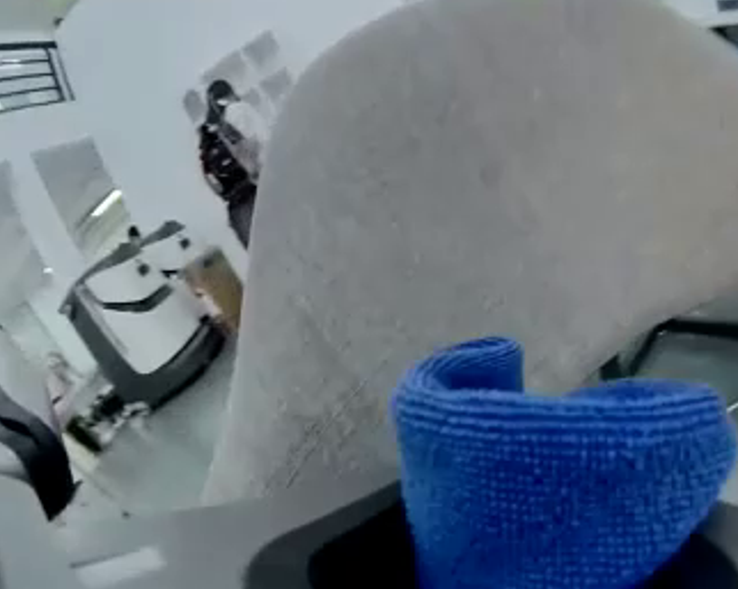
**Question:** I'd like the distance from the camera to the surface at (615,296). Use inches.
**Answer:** 7.3 in.

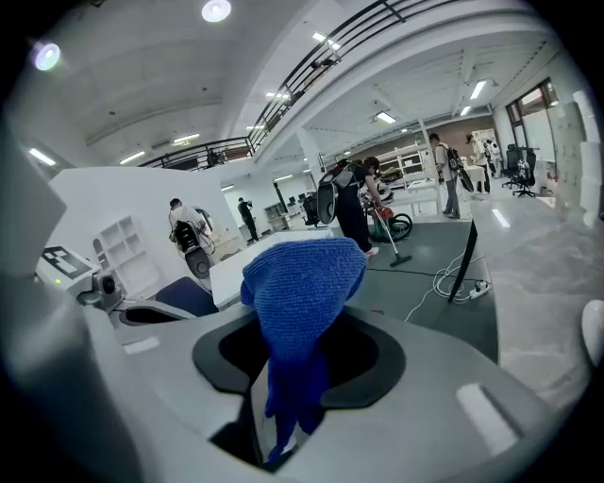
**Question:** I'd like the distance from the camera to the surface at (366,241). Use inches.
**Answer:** 65.8 in.

